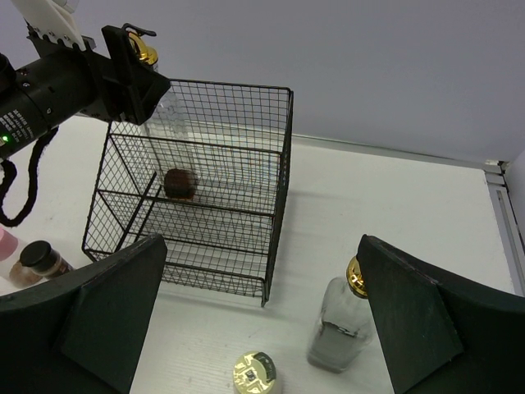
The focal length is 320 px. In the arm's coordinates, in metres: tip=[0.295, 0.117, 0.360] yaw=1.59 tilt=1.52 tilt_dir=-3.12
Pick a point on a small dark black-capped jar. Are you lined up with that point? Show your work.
Small dark black-capped jar: at (38, 256)
Where the gripper would land if lowered vertically: (270, 359)
Gap right in the image ≈ -0.318 m
Gap up in the image ≈ 0.128 m
Image right, in the arm's axes = (cos(yaw), sin(yaw)) = (cos(1.59), sin(1.59)) = (-0.019, 1.000)
Image up, in the arm's axes = (-sin(yaw), cos(yaw)) = (-1.000, -0.019)
Move = gap right × image right + gap up × image up = -0.318 × (-0.019, 1.000) + 0.128 × (-1.000, -0.019) = (-0.122, -0.320) m
Goal = tip + move = (0.295, 0.117) + (-0.122, -0.320) = (0.173, -0.203) m
Distance to move = √((-0.122)² + (-0.320)²) = 0.342 m
Lined up (within 0.02 m)? 0.342 ≥ 0.02, so no
